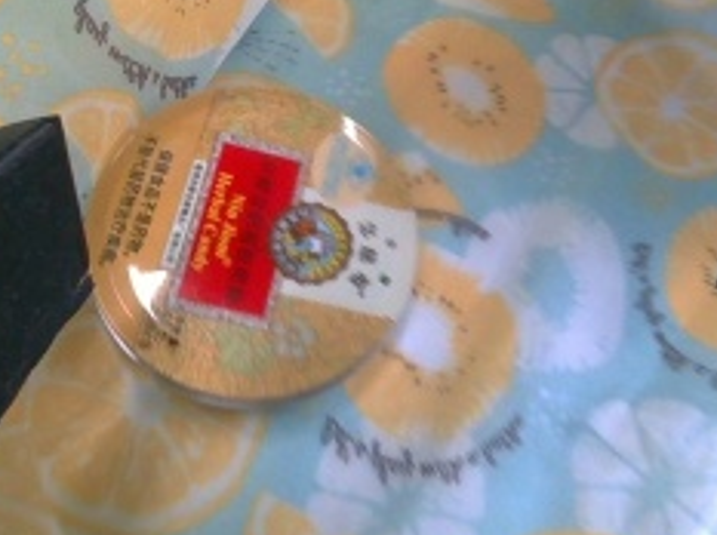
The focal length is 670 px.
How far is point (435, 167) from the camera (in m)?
0.182
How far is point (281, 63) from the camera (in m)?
0.186
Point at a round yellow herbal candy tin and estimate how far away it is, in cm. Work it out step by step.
Location: (253, 225)
Endpoints: (111, 162), (393, 326)
Size in pixels = √((393 − 111)² + (326 − 162)²) = 326 px
Actual size ≈ 6.9 cm
Distance from the camera = focal length × actual size / size in pixels = 670 × 6.9 / 326 = 14.2 cm
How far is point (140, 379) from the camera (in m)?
0.145
